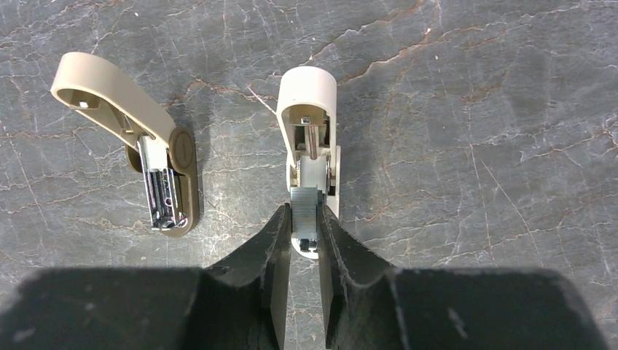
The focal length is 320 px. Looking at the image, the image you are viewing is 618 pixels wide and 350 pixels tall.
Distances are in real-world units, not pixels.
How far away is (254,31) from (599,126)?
0.625ft

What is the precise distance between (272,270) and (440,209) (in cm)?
13.4

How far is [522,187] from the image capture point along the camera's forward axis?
17.3cm

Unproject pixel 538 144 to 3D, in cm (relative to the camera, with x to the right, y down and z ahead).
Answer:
(12.5, -1.7, 16.9)

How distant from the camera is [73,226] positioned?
8.05 inches

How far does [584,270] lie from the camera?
0.177 metres

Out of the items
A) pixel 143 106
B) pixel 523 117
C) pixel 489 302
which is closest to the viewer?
pixel 489 302

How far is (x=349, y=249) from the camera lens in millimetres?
91

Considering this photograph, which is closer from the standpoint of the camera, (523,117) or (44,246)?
(523,117)

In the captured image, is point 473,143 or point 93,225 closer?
point 473,143

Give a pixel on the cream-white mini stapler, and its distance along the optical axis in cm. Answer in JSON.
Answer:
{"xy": [307, 103], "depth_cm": 10.8}

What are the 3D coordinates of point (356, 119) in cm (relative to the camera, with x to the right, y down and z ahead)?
(2.7, -3.1, 17.6)

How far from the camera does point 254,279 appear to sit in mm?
62

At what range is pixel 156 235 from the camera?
0.655ft

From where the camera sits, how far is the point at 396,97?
17.2 centimetres

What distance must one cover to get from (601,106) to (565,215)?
0.196ft

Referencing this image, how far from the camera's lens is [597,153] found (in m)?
0.166

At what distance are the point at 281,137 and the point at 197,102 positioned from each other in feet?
0.174
